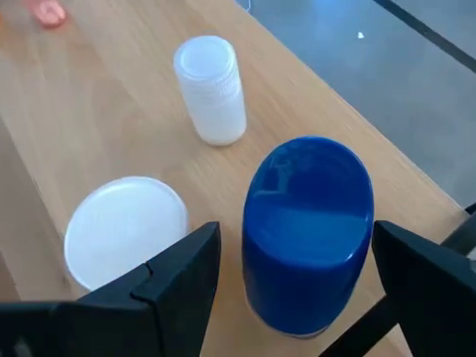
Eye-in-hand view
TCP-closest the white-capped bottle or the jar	The jar.
